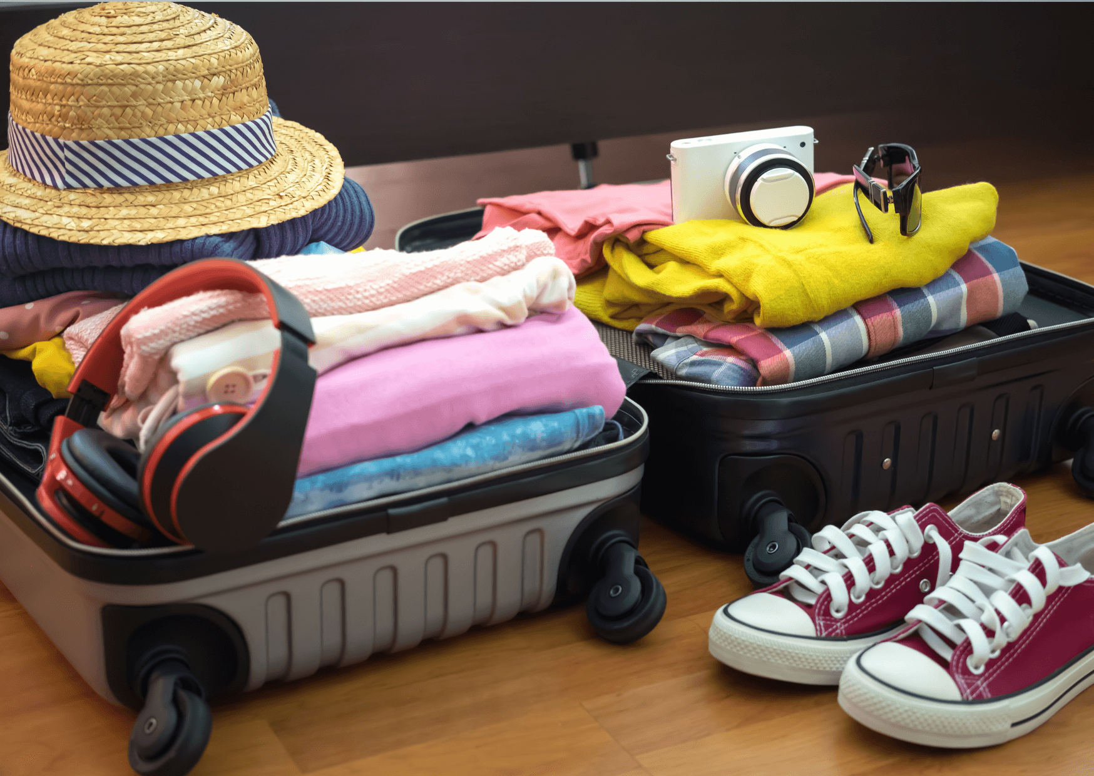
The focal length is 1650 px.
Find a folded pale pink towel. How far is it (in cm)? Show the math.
Position in the image: (314, 295)
Edges: (71, 350), (547, 239)
Size in pixels = sqrt((547 - 71)**2 + (350 - 239)**2) = 489 px
Actual size ~ 29.8 cm
Distance = focal length * actual size / size in pixels = 1650 * 29.8 / 489 = 100.6 cm
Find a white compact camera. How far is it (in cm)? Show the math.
Position in the image: (744, 176)
Edges: (672, 183), (812, 172)
Size in pixels = sqrt((812 - 672)**2 + (183 - 172)**2) = 140 px
Actual size ~ 10.1 cm
Distance = focal length * actual size / size in pixels = 1650 * 10.1 / 140 = 119.0 cm
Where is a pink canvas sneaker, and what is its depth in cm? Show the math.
Position in the image: (855, 586)
Edges: (725, 662), (1022, 492)
Size in pixels = sqrt((1022 - 725)**2 + (662 - 492)**2) = 342 px
Actual size ~ 20.7 cm
Distance = focal length * actual size / size in pixels = 1650 * 20.7 / 342 = 99.9 cm
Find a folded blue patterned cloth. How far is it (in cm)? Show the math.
Position in the image: (842, 330)
Edges: (654, 359), (1025, 283)
Size in pixels = sqrt((1025 - 654)**2 + (359 - 283)**2) = 379 px
Actual size ~ 26.2 cm
Distance = focal length * actual size / size in pixels = 1650 * 26.2 / 379 = 114.1 cm
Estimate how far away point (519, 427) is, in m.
1.01
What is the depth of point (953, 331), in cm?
118.4
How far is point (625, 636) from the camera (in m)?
1.02
